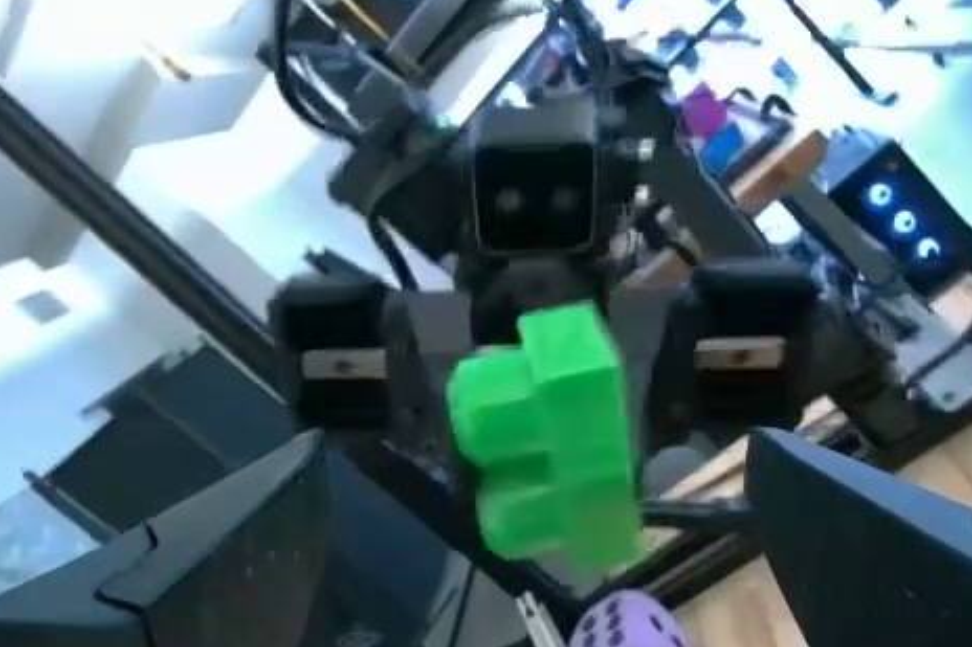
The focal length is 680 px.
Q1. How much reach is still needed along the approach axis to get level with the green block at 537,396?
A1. 3.9cm

